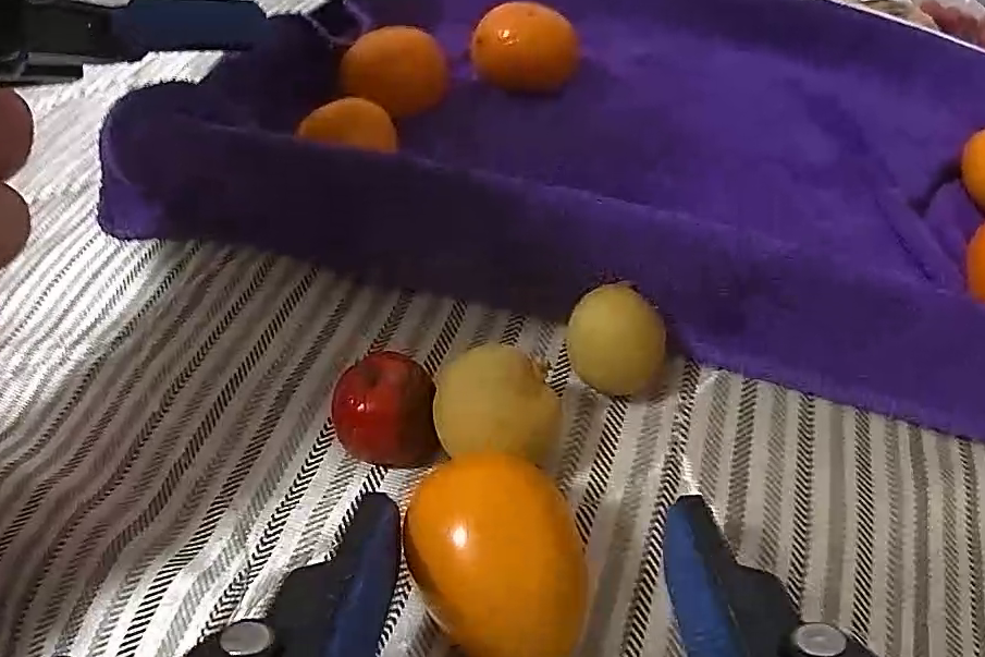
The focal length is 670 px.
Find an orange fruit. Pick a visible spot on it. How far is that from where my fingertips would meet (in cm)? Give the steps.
Where the fingertips would meet: pixel (536, 525), depth: about 12.9 cm
Orange fruit: pixel (492, 539), depth: about 10.4 cm
Forward = object depth - fingertip depth = 10.4 - 12.9 = -2.5 cm
Right of the fingertips: about -0.7 cm
Down from the fingertips: about -0.5 cm
Straight-line distance = sqrt(forward^2 + right^2 + down^2) = sqrt((-2.5)^2 + (-0.7)^2 + (-0.5)^2) = 2.6 cm
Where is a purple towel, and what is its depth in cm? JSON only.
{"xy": [751, 150], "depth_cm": 22.7}
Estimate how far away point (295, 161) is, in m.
0.172
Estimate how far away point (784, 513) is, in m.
0.139
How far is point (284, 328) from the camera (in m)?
0.176
